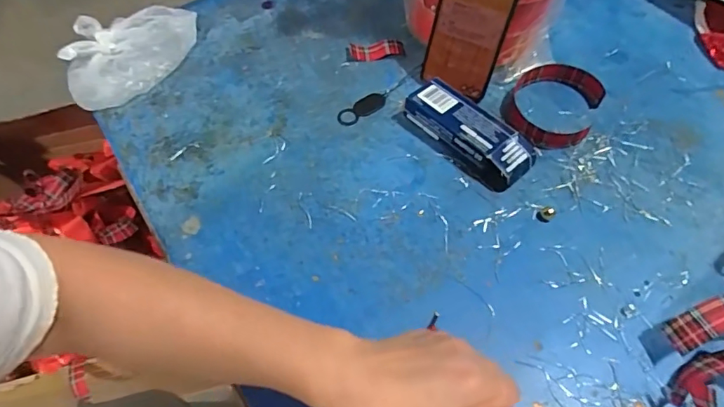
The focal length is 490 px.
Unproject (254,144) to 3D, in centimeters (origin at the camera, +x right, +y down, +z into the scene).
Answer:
(-11.7, -6.5, 53.3)

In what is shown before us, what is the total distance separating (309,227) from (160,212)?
15.1cm

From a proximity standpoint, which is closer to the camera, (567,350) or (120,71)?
(567,350)

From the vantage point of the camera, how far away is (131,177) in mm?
507

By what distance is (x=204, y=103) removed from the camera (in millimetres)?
562

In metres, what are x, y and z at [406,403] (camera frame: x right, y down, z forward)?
(0.026, 0.118, 0.289)

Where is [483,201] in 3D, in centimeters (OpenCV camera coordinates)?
(12.1, -0.2, 49.0)

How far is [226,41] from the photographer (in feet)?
2.03

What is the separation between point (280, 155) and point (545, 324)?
30.7 cm

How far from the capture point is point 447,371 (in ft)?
0.98

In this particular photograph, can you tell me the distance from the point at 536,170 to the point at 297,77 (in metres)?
0.29

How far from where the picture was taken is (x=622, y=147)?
1.721 feet

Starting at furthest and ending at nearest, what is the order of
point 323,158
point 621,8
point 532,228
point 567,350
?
point 621,8, point 323,158, point 532,228, point 567,350

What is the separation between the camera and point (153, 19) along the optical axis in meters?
0.60

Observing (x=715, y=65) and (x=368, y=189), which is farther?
(x=715, y=65)

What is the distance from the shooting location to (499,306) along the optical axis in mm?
437

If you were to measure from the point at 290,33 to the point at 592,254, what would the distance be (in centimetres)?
43.4

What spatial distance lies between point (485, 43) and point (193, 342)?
408 millimetres

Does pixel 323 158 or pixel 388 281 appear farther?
pixel 323 158

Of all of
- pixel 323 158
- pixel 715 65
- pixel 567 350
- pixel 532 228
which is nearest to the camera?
pixel 567 350

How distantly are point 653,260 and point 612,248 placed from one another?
36 mm

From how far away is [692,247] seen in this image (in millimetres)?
464

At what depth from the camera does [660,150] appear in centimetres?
52.3
